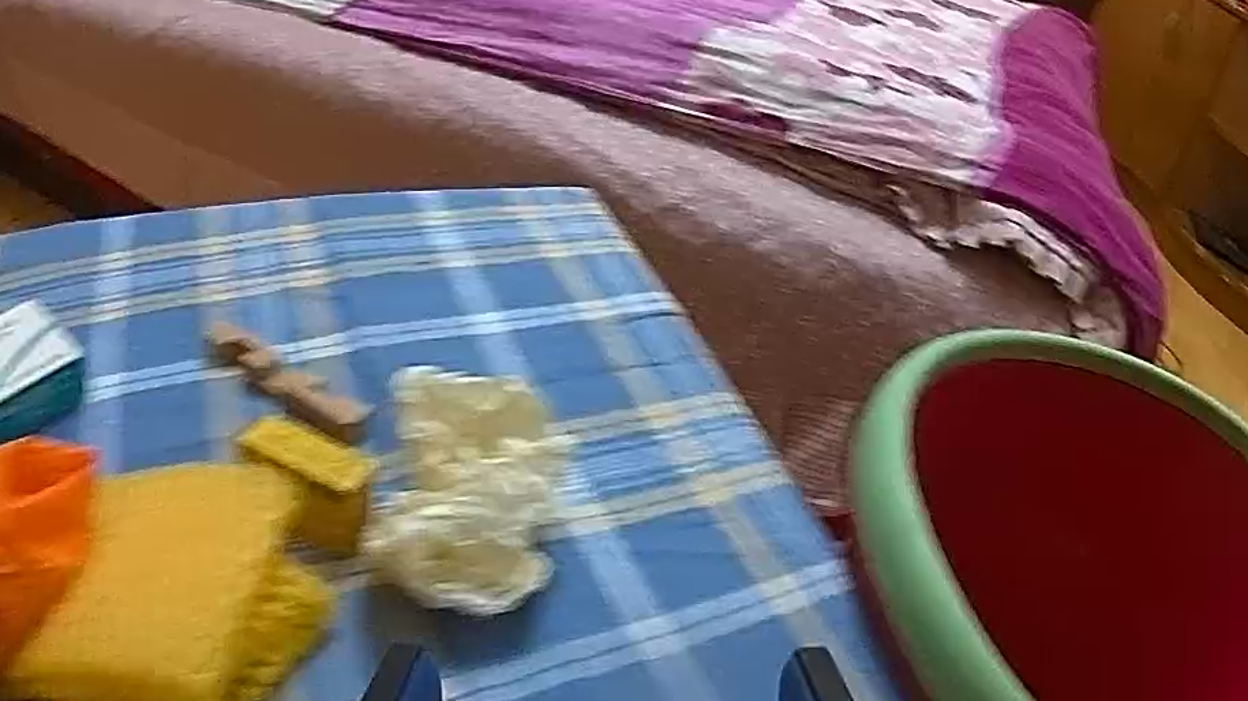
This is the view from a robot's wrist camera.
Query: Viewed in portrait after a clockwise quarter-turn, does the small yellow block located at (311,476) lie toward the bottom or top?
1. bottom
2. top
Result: 2
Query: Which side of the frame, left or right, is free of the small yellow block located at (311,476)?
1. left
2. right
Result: 2
